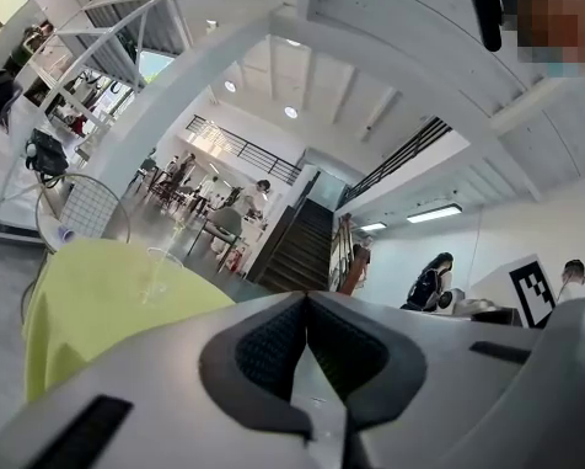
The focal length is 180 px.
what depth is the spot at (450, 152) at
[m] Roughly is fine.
Approximately 1.5 meters.
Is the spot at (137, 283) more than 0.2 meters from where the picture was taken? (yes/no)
Yes.
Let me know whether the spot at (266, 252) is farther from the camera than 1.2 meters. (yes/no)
Yes.
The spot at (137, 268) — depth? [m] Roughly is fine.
Approximately 0.5 meters.
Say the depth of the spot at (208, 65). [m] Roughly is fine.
Approximately 0.9 meters.
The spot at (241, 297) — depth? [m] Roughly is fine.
Approximately 2.1 meters.
